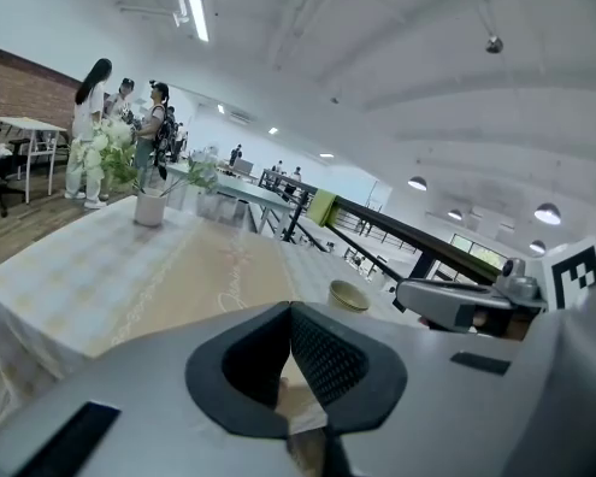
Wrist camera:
The distance between the camera and the bowl near [349, 296] comes out to 48.8 cm.
The surface at [201, 288] appears at a camera distance of 33.0 cm.
The surface at [192, 266] sits 37.3 cm from the camera.
From the viewpoint of this photo, the surface at [299, 255] is 70.7 cm away.
